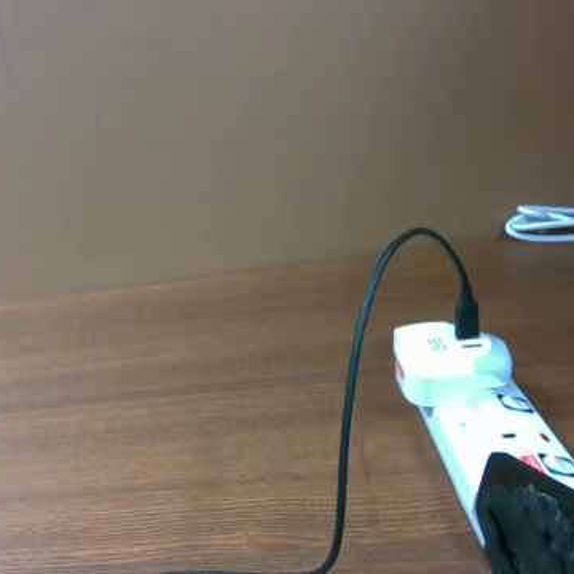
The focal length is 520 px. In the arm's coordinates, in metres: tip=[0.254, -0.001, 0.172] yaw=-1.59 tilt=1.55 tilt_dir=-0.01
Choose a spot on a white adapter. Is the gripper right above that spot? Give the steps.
White adapter: pixel (453, 373)
Spot straight below the gripper: below the picture
Error right in the picture ≈ 0.119 m
Error up in the picture ≈ 0.198 m
Picture right, in the arm's axes = (cos(yaw), sin(yaw)) = (cos(-1.59), sin(-1.59)) = (-0.019, -1.000)
Picture up, in the arm's axes = (-sin(yaw), cos(yaw)) = (1.000, -0.019)
Move = error right × picture right + error up × picture up = 0.119 × (-0.019, -1.000) + 0.198 × (1.000, -0.019) = (0.196, -0.123) m
Target = tip + move = (0.254, -0.001) + (0.196, -0.123) = (0.450, -0.124) m
Length of the move = √(0.196² + (-0.123)²) = 0.231 m
Lined up (within 0.02 m)? 0.231 ≥ 0.02, so no
